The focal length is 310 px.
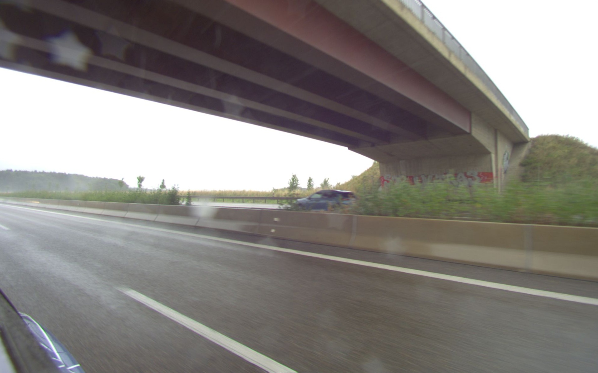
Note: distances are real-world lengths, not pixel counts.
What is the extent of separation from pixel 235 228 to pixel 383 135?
17.6 meters

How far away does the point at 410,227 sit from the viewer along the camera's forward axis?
685 cm

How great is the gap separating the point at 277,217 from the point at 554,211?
6.60 metres

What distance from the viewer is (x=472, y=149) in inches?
972

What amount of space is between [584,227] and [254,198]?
3293cm

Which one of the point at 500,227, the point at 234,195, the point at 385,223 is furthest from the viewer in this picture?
the point at 234,195

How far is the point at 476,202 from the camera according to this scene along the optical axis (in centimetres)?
698

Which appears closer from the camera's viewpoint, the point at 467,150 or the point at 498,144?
the point at 467,150

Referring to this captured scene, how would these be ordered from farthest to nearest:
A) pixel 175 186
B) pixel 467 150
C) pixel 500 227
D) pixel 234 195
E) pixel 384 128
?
pixel 234 195
pixel 467 150
pixel 384 128
pixel 175 186
pixel 500 227

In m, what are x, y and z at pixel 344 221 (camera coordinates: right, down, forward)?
(1.28, 0.91, 7.99)

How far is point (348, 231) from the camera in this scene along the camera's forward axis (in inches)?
310

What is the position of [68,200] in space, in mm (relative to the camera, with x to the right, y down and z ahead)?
(-17702, 1107, 24413)

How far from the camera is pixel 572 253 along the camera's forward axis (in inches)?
200

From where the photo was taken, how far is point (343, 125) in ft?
68.4

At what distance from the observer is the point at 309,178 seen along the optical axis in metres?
61.7

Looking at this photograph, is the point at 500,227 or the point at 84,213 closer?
the point at 500,227

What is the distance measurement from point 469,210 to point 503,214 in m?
0.76

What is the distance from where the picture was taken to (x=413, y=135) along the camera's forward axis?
875 inches

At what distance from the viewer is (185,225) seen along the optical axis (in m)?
12.6

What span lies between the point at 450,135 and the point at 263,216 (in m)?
17.8

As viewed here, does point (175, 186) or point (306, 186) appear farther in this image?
point (306, 186)

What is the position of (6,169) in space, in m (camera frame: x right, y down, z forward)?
(-3.63, -0.19, 3.92)

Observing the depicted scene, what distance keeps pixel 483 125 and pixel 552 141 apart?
38.9ft
